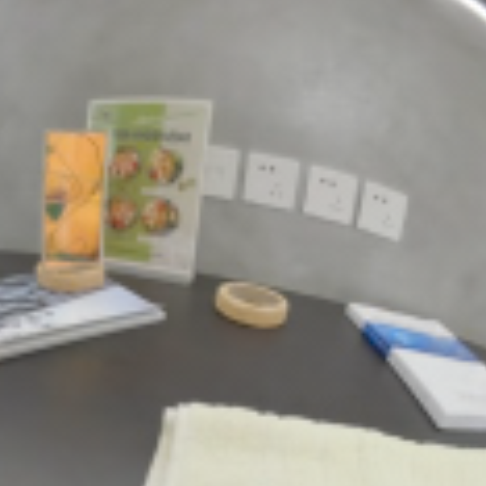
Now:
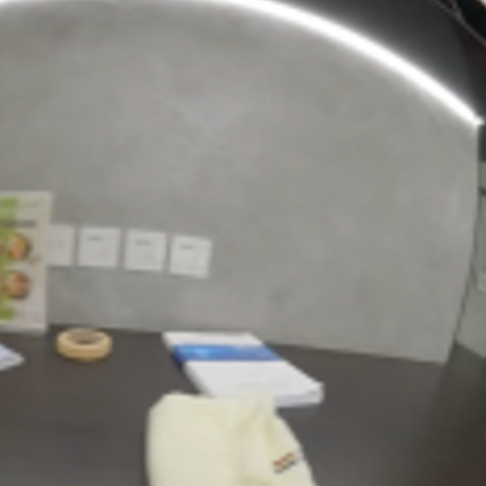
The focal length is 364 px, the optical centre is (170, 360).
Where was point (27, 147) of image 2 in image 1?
[174, 52]
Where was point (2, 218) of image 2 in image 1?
[142, 128]
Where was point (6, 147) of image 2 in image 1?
[145, 51]
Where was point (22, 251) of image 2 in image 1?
[169, 172]
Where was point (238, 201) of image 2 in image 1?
[436, 156]
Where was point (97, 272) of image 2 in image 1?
[267, 212]
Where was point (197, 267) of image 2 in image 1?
[390, 227]
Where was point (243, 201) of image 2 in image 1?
[440, 157]
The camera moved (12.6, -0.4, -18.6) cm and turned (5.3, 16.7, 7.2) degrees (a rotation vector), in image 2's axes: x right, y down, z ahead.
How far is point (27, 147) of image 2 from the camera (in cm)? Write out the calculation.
In image 1: (174, 52)
Lens distortion: too large to triangulate
Estimated depth ≈ 66.1 cm
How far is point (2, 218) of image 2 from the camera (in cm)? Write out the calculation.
In image 1: (142, 128)
Lens distortion: too large to triangulate
Estimated depth ≈ 66.9 cm
